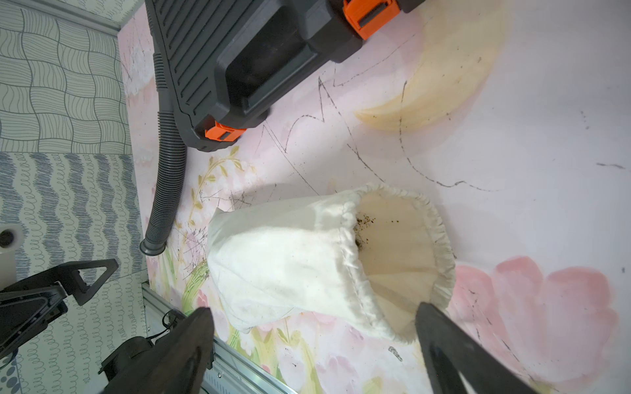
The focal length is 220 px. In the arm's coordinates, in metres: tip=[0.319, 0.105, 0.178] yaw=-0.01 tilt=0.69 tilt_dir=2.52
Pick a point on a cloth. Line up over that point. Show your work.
Cloth: pixel (349, 255)
Spot straight below the gripper: (348, 284)
Gap right in the picture ≈ 0.000 m
Gap up in the picture ≈ 0.016 m
Picture right, in the arm's axes = (cos(yaw), sin(yaw)) = (cos(-0.01), sin(-0.01)) = (1.000, -0.010)
Picture up, in the arm's axes = (-sin(yaw), cos(yaw)) = (0.010, 1.000)
Move = gap right × picture right + gap up × picture up = 0.000 × (1.000, -0.010) + 0.016 × (0.010, 1.000) = (0.000, 0.016) m
New position = tip + move = (0.319, 0.105) + (0.000, 0.016) = (0.319, 0.121) m
Length of the move = √(0.000² + 0.016²) = 0.016 m
Already lined up (within 0.02 m)? 0.016 < 0.02, so yes
